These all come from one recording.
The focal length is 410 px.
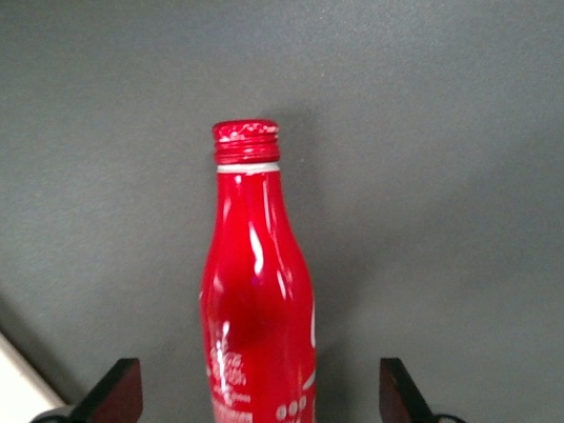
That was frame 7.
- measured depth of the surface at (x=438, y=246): 8.1 inches
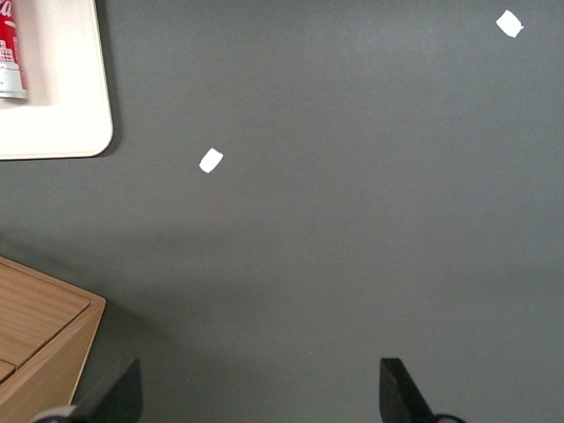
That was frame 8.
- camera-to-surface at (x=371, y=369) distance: 22.0 inches
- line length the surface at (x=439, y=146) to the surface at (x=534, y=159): 4.7 inches
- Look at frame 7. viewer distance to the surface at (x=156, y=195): 8.0 inches
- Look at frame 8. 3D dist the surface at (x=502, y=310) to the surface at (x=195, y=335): 16.4 inches
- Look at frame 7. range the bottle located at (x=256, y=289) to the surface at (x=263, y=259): 0.5 inches
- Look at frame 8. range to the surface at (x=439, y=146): 19.4 inches
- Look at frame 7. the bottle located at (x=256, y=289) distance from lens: 6.3 inches
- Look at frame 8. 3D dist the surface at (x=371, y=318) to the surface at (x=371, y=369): 3.1 inches
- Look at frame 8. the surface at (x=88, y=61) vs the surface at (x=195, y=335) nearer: the surface at (x=88, y=61)
